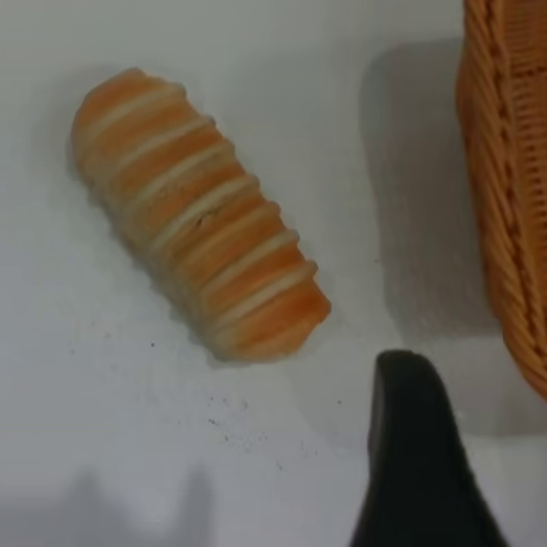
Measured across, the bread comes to 5 cm.
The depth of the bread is 30 cm.
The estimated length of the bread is 12 cm.
